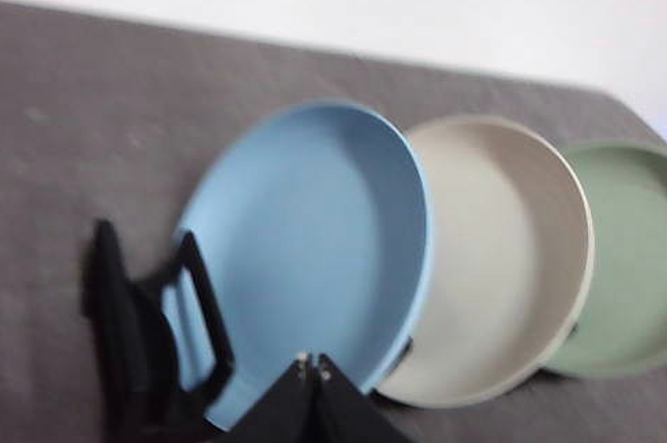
whats the distance gripper tips -> the blue plate near column 316, row 227
Tell me briefly. Answer: 26.1 centimeters.
